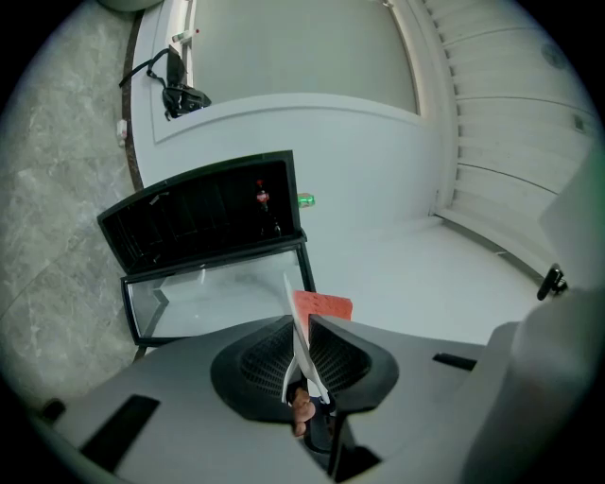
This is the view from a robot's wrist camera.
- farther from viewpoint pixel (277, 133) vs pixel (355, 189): pixel (355, 189)
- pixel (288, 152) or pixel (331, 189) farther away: pixel (331, 189)
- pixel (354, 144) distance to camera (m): 0.901
